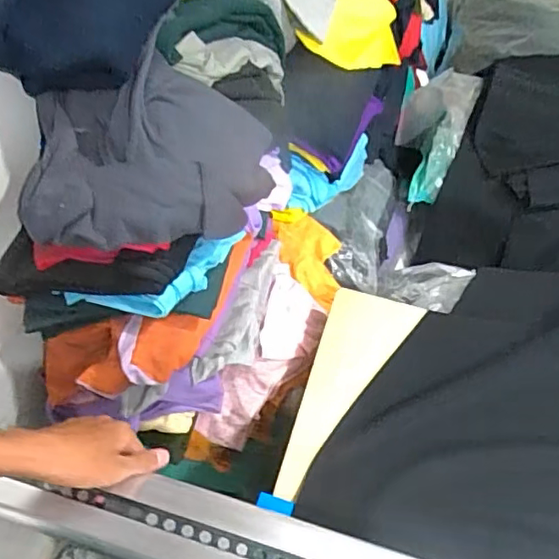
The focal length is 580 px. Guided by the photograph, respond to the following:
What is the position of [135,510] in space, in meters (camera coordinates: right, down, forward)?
(-0.154, 0.247, 0.618)

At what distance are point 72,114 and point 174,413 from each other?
484mm

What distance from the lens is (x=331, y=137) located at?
109.6cm

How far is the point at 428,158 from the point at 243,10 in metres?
0.667

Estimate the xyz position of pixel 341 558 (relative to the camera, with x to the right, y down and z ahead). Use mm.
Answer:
(64, 287, 594)

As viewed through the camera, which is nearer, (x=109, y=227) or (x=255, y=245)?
(x=109, y=227)

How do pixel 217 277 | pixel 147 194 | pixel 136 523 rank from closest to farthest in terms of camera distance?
pixel 136 523
pixel 147 194
pixel 217 277

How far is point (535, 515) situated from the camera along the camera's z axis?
711 millimetres

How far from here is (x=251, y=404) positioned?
3.103 ft

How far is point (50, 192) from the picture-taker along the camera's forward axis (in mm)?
727

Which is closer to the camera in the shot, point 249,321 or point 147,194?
point 147,194

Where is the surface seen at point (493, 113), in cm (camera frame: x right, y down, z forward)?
(50.2, -38.8, 135.6)

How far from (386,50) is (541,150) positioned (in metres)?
0.414

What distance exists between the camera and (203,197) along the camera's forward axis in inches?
27.60

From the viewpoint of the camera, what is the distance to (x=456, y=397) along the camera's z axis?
831 millimetres

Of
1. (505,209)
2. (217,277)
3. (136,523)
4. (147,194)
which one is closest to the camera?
(136,523)

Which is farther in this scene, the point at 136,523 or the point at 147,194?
the point at 147,194

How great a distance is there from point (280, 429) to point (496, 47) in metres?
1.714

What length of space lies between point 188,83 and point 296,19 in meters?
0.395

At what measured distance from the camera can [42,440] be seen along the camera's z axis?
0.559 meters

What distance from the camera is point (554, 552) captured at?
2.262 ft

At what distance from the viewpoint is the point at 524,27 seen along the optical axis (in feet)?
6.173

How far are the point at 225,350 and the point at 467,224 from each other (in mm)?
766
